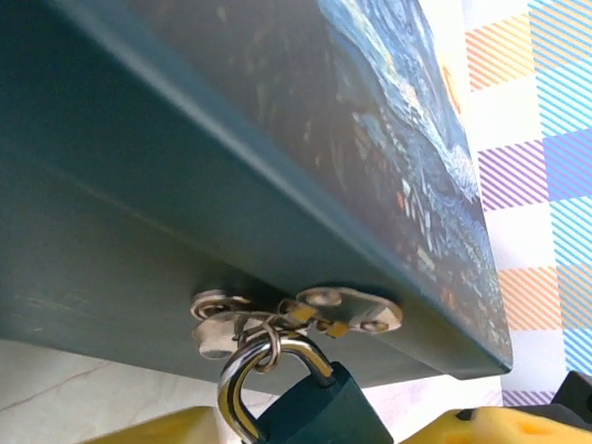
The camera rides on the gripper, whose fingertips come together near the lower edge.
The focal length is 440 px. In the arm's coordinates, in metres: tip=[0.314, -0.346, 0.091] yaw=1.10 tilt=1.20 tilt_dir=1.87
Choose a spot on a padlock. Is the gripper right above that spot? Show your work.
Padlock: pixel (320, 441)
Spot straight below the gripper: (346, 430)
Gap right in the image ≈ -0.015 m
Gap up in the image ≈ -0.001 m
Image right, in the arm's axes = (cos(yaw), sin(yaw)) = (cos(1.10), sin(1.10)) = (0.454, 0.891)
Image up, in the arm's axes = (-sin(yaw), cos(yaw)) = (-0.891, 0.454)
Move = gap right · image right + gap up · image up = -0.015 · (0.454, 0.891) + (-0.001) · (-0.891, 0.454) = (-0.006, -0.014) m
Target = tip + move = (0.314, -0.346) + (-0.006, -0.014) = (0.308, -0.360) m
Distance to move = √((-0.006)² + (-0.014)²) = 0.015 m
Lined up (within 0.02 m)? 0.015 < 0.02, so yes
